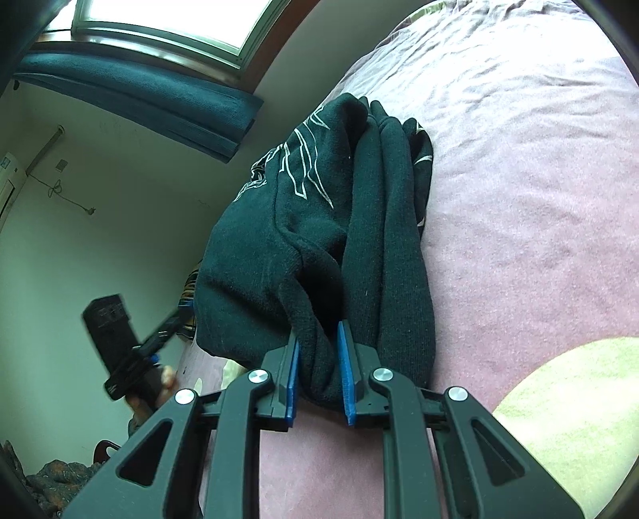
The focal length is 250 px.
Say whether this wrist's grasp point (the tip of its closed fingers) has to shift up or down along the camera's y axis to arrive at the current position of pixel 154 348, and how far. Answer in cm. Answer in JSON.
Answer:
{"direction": "down", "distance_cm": 4.9}

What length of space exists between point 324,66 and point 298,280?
790mm

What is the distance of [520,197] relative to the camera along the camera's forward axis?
0.312 feet

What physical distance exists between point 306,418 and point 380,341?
108 mm

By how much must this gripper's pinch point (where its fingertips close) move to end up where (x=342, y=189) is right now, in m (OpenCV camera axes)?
(0.012, -0.093, 0.037)

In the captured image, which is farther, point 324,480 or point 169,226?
point 169,226

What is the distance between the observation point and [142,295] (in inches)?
41.78

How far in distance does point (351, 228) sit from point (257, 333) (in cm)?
8.0

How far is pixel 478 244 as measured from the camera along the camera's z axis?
0.364ft

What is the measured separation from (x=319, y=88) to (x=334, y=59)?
0.404 ft

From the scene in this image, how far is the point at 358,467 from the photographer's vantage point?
11.1 centimetres

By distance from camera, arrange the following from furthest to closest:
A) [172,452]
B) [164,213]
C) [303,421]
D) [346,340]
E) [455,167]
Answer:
1. [164,213]
2. [303,421]
3. [455,167]
4. [346,340]
5. [172,452]

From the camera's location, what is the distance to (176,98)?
1.918 ft

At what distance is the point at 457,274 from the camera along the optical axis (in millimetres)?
116

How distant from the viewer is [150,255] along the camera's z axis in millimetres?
1135

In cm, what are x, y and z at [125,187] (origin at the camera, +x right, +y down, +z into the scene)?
(-117.5, -48.6, 105.4)

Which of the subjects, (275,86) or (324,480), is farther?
(275,86)

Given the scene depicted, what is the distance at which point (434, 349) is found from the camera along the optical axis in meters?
0.106

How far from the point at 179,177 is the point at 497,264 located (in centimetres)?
149.6

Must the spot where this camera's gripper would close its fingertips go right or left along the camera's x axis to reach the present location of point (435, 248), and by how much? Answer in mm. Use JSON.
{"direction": "right", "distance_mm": 66}

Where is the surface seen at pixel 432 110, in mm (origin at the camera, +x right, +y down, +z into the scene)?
(107, -155, 187)

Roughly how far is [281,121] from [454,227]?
892 mm

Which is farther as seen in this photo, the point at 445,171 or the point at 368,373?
the point at 445,171

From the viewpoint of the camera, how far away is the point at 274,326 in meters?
0.126

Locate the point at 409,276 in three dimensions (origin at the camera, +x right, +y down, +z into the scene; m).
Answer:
(0.044, 0.004, 0.121)

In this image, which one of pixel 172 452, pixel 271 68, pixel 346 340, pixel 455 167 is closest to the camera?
pixel 172 452

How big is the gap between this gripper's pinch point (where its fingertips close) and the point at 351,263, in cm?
4.2
